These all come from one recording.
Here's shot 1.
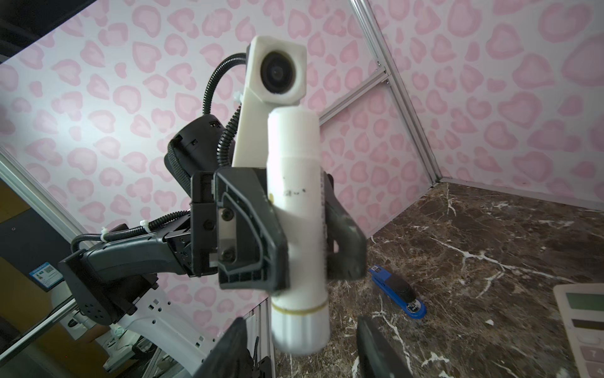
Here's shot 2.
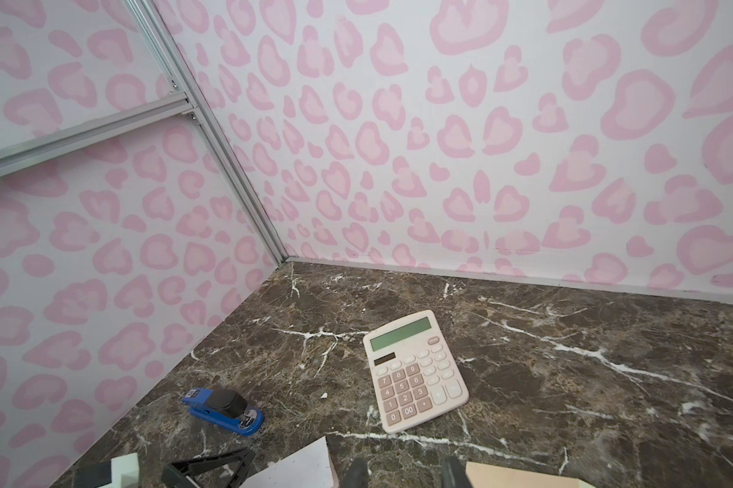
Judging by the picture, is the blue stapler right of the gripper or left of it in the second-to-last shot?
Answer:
Right.
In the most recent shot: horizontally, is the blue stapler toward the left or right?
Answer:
Left.
